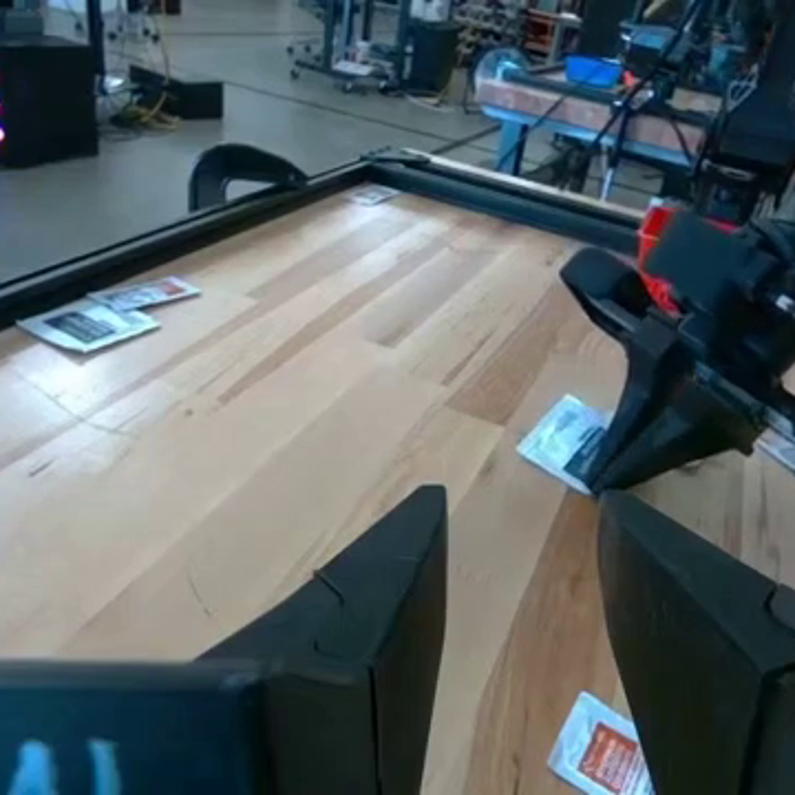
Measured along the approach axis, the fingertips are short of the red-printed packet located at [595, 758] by 3.5 inches.
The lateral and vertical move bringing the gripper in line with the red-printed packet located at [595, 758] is 1.2 inches to the right and 5.4 inches down.
